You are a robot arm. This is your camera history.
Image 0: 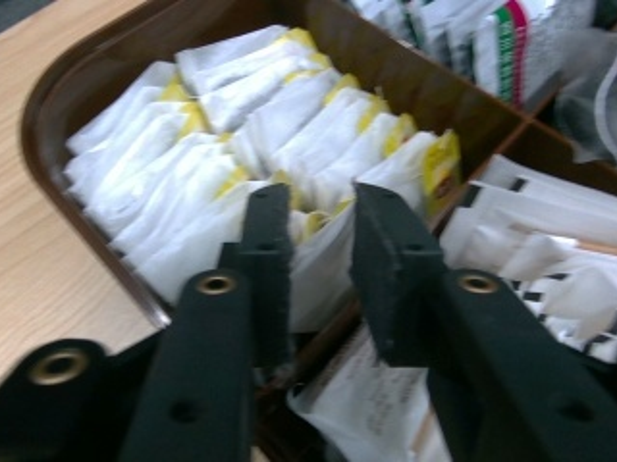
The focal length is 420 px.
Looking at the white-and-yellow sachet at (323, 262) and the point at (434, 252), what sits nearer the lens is the point at (434, 252).
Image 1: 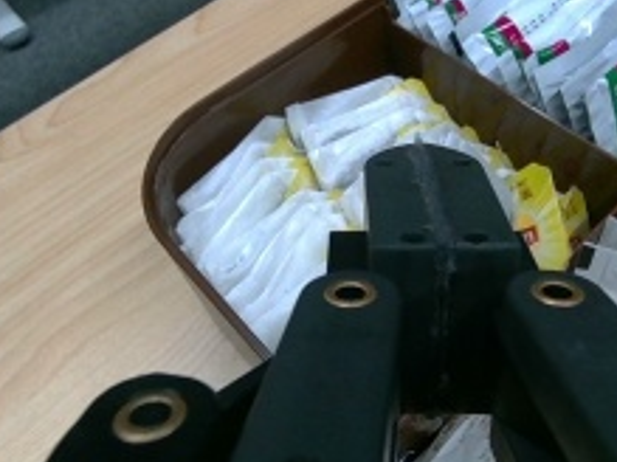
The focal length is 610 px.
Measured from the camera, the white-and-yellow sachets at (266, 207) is 23 centimeters away.
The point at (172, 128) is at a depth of 22 centimeters.
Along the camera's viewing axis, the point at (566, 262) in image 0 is 12 centimeters out.
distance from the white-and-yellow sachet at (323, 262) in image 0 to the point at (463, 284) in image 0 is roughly 5 centimeters
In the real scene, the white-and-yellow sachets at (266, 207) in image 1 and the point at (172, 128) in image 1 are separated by 4 centimeters, point to point.
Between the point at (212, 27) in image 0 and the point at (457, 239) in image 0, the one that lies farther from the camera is the point at (212, 27) in image 0.
